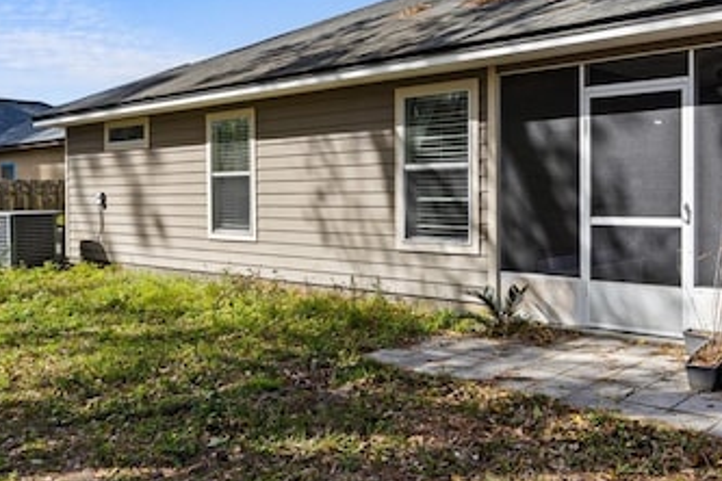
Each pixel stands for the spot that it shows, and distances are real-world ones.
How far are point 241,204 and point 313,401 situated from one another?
15.8ft

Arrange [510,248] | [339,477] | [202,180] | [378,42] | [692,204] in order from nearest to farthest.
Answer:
1. [339,477]
2. [692,204]
3. [510,248]
4. [378,42]
5. [202,180]

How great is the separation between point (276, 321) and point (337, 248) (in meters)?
1.32

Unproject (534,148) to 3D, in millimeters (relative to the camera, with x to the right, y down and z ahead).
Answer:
(1539, -815, 5761)

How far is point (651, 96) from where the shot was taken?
16.4 feet

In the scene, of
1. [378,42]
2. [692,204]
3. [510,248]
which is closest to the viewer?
[692,204]

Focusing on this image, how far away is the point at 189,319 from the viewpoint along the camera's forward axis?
6892 mm

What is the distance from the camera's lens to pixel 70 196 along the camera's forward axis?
1147 cm

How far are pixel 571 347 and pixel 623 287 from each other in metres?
0.68

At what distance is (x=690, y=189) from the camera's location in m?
4.81

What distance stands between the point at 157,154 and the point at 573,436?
780 centimetres

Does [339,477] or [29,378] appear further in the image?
[29,378]

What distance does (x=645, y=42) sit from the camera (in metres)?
4.90

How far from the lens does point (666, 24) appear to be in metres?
4.47

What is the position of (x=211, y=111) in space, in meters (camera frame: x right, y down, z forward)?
(-1.88, -1.67, 8.92)

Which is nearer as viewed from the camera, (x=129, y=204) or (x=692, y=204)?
(x=692, y=204)

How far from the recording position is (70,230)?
11.4m

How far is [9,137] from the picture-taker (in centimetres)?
1983

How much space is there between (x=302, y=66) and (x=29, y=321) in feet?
12.3

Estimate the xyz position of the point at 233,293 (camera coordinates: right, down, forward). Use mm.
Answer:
(-1420, 593, 8040)

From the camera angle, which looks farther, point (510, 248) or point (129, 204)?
point (129, 204)

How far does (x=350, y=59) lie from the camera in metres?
6.90

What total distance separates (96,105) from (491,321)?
7.05m
